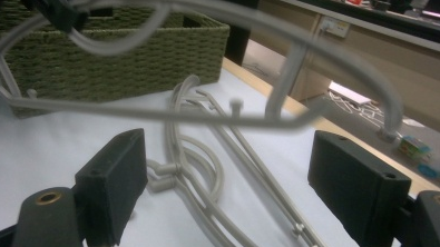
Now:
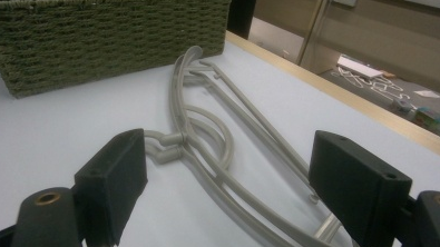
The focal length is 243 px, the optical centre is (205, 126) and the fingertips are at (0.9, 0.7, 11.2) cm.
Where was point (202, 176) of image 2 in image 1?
[192, 206]
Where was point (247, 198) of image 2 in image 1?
[232, 230]
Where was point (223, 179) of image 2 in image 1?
[212, 211]
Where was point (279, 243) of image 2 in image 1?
out of view
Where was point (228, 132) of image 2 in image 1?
[219, 164]
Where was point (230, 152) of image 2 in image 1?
[220, 184]
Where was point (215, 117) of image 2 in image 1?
[208, 149]
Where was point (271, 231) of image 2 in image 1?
out of view
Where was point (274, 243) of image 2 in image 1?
out of view
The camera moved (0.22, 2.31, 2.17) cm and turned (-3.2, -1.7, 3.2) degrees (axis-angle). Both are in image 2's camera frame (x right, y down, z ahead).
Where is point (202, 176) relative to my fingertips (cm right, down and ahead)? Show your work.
Match in image 1: (192, 206)
Lens distortion: small
With the camera's turn undone = (192, 206) rotated by (3.2, 1.7, -3.2) degrees = (203, 192)
Disparity in y = 192 - 176 = 16 px
Pixels from centre = 192 - 126 = 66 px
Depth = (focal length * move down - pixels from centre * move ahead) / disparity = (243 * 2.31 - 66 * 2.17) / 16 = (561.33 - 143.22) / 16 = 418.11 / 16 = 26.1 cm
Right of the camera = (x - centre x) * depth / focal length = (202 - 205) * 26.1 / 243 = -0.3 cm
Down from the camera = (y - centre y) * depth / focal length = (176 - 126) * 26.1 / 243 = 5.4 cm
Offset = (right, down, depth) - fingertips = (-0.3, 5.4, 26.1) - (0.9, 0.7, 11.2) = (-1.2, 4.7, 14.9) cm
Is that point where the fingertips would close? no
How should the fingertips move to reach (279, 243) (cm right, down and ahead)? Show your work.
Match in image 1: out of view, so can't triangulate
Depth by eye: about 20.2 cm
Right of the camera = (x - centre x) * depth / focal length = (279 - 205) * 20.2 / 243 = 6.2 cm
Down from the camera = (y - centre y) * depth / focal length = (243 - 126) * 20.2 / 243 = 9.7 cm
Offset = (right, down, depth) - fingertips = (6.2, 9.7, 20.2) - (0.9, 0.7, 11.2) = (5.3, 9.0, 9.0) cm
Is that point where the fingertips would close? no
